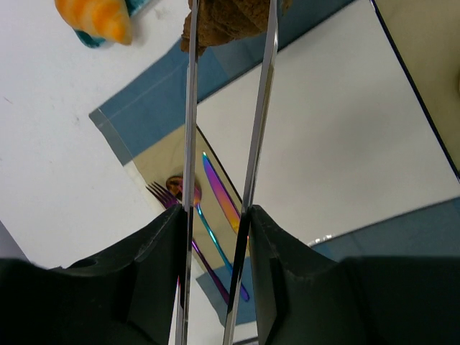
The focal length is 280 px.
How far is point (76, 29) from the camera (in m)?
0.342
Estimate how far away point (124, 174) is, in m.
0.407
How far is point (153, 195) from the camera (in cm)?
40.0
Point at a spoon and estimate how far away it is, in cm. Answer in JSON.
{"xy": [173, 182], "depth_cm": 36.5}
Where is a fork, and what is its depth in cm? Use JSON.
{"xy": [163, 195], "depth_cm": 39.1}
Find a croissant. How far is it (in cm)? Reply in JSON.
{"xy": [103, 18], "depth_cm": 30.2}
